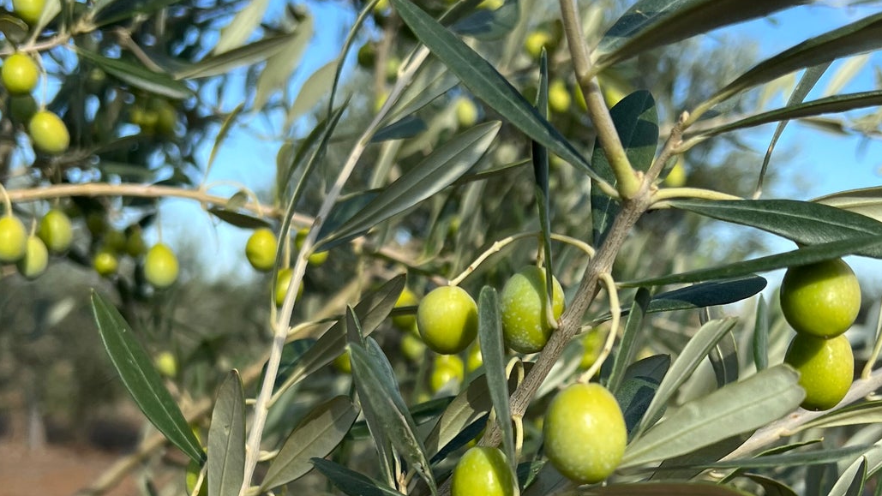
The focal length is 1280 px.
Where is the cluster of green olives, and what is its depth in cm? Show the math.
Location: (821, 328)
Edges: (821, 259), (823, 409)
Size in the image = sqrt((823 - 821)^2 + (409 - 259)^2) = 150 px
Physical size ≈ 3.7 cm
Distance = focal length * physical size / size in the image = 1280 * 3.7 / 150 = 31.6 cm
